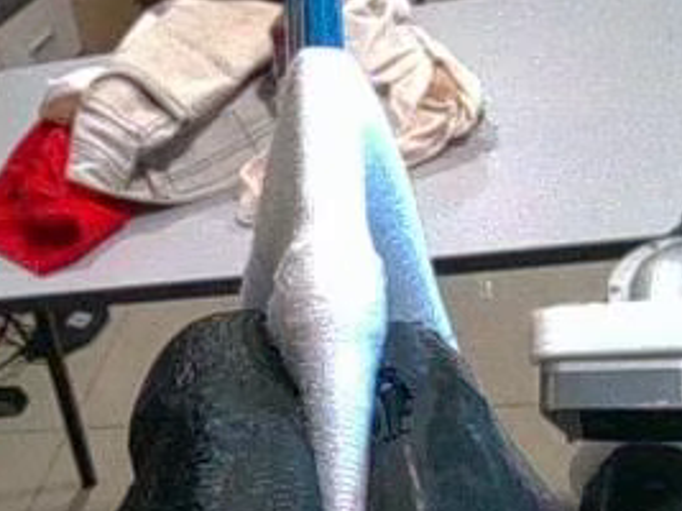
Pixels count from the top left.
the surface at (x=203, y=374) → the surface at (x=47, y=118) length = 35.1 inches
distance camera to the surface at (x=320, y=208) = 3.4 inches
further back: the surface at (x=346, y=90) or the surface at (x=292, y=433) = the surface at (x=346, y=90)
the surface at (x=346, y=90) to the surface at (x=302, y=223) dist = 0.8 inches
the surface at (x=203, y=374) distance from lens = 3.0 inches
viewer distance to the surface at (x=302, y=223) = 3.4 inches
